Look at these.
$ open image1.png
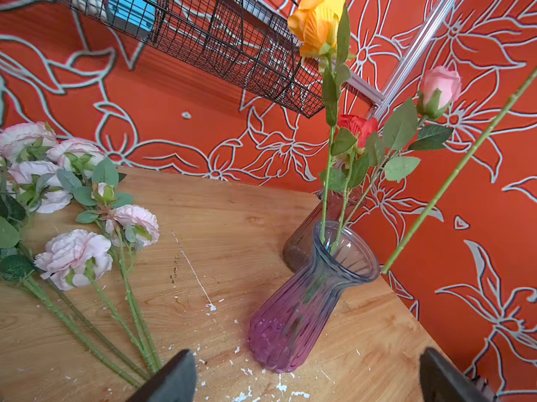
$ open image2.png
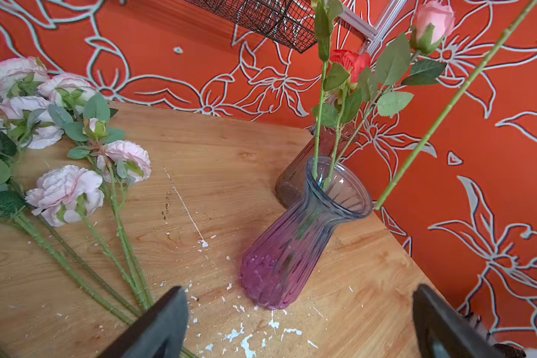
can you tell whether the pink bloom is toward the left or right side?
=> Left
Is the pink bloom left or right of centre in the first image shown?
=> Left
